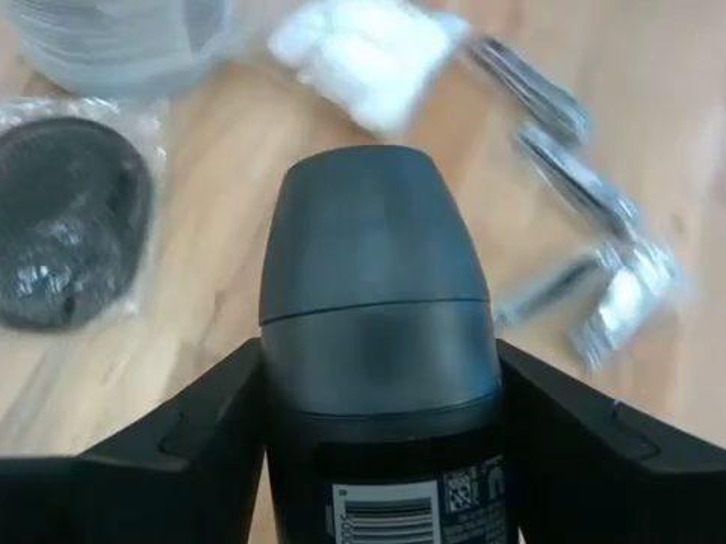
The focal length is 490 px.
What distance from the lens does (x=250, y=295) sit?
0.703 feet

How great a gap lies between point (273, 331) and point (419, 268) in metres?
0.027

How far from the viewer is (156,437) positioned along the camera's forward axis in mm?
60

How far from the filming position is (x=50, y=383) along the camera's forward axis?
0.187m

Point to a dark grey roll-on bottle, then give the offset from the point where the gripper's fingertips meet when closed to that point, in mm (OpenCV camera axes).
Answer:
(378,327), offset (-2, -12, -34)

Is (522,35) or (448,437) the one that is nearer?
(448,437)

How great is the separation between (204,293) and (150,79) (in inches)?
3.92

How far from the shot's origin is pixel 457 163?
256 mm

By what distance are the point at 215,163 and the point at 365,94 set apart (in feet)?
0.255

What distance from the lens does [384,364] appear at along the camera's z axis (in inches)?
2.95

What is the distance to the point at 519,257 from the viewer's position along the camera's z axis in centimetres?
24.7

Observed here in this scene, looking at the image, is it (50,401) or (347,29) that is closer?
(50,401)

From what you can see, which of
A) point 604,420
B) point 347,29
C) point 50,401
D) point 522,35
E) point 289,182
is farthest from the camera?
point 522,35

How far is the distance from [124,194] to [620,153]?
0.851 ft

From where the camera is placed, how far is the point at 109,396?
191mm

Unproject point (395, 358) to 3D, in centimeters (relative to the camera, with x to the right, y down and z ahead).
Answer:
(0.5, 1.3, 7.5)

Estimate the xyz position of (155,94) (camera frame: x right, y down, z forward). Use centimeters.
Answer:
(-9.8, -8.3, 22.5)

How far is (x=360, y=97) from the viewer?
0.760 ft
